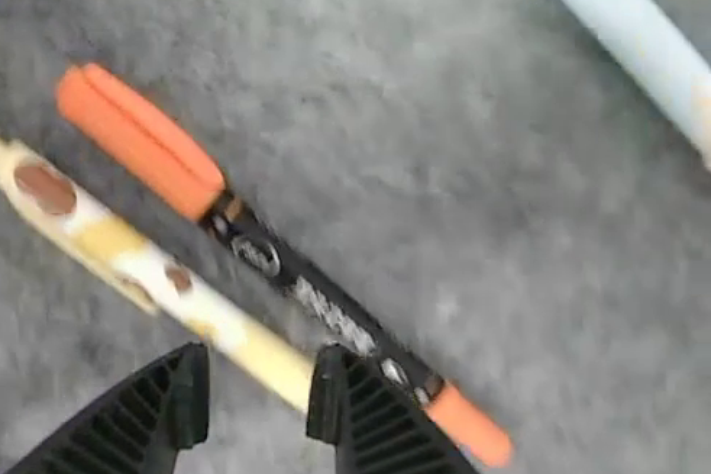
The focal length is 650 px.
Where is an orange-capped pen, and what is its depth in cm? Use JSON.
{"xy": [107, 110], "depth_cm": 14.5}
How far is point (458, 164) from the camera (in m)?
0.16
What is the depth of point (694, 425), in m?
0.18
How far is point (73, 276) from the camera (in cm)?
16.2
